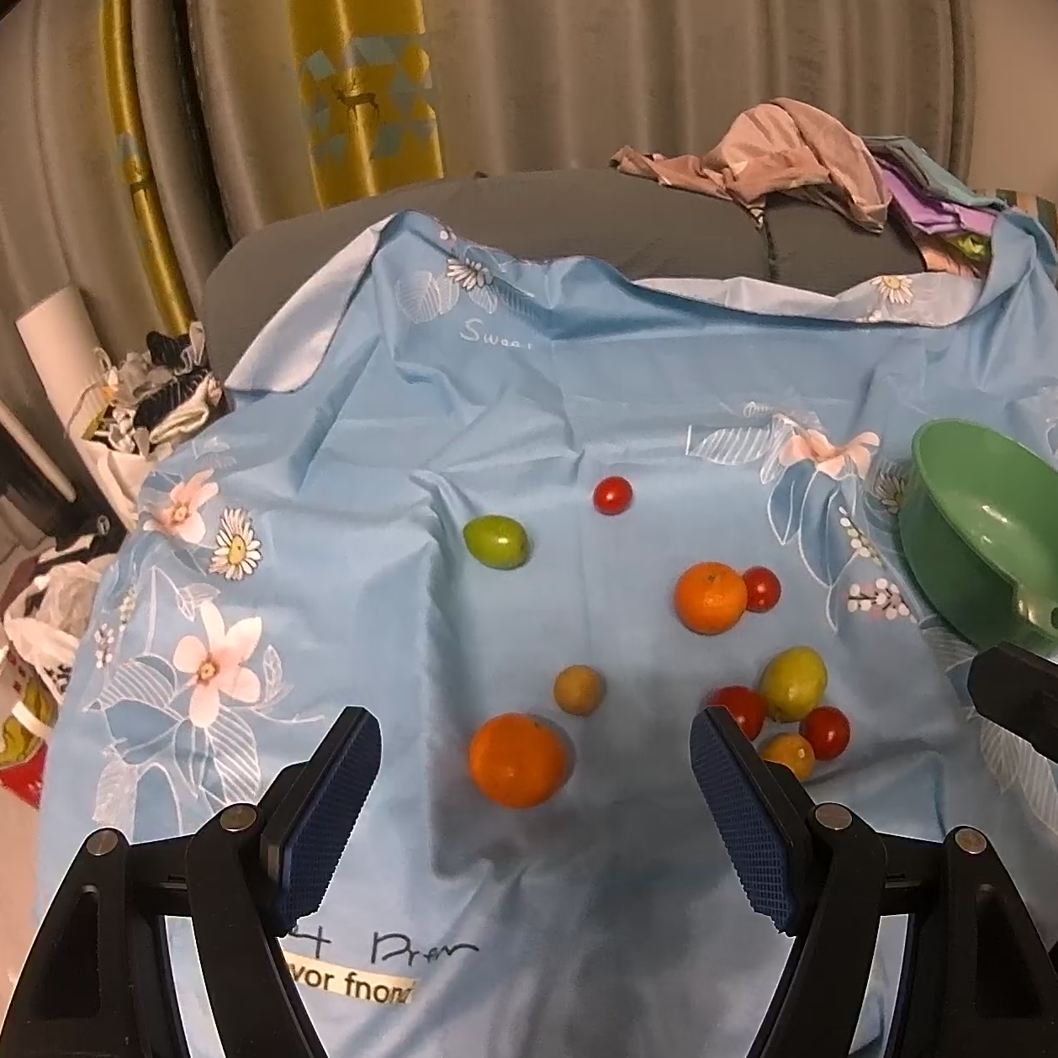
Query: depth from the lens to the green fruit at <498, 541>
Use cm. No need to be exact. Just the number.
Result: 32
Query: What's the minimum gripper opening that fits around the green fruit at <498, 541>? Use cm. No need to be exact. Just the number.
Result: 4
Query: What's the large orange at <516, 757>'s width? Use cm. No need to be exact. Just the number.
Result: 4
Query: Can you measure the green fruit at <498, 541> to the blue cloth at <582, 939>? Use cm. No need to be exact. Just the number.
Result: 23
